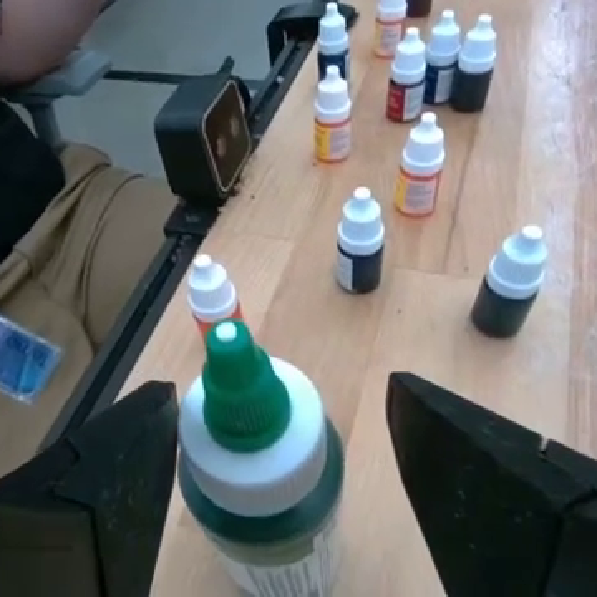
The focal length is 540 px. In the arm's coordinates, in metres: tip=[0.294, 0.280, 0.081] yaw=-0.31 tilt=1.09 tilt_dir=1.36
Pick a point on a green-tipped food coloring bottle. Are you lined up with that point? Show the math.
Green-tipped food coloring bottle: pixel (256, 456)
Where the gripper would land if lowered vertically: (285, 392)
Gap right in the image ≈ -0.005 m
Gap up in the image ≈ -0.017 m
Image right, in the arm's axes = (cos(yaw), sin(yaw)) = (cos(-0.31), sin(-0.31)) = (0.952, -0.305)
Image up, in the arm's axes = (-sin(yaw), cos(yaw)) = (0.305, 0.952)
Move = gap right · image right + gap up · image up = -0.005 · (0.952, -0.305) + (-0.017) · (0.305, 0.952) = (-0.010, -0.015) m
Target = tip + move = (0.294, 0.280) + (-0.010, -0.015) = (0.284, 0.265) m
Distance to move = √((-0.010)² + (-0.015)²) = 0.018 m
Lined up (within 0.02 m)? 0.018 < 0.02, so yes
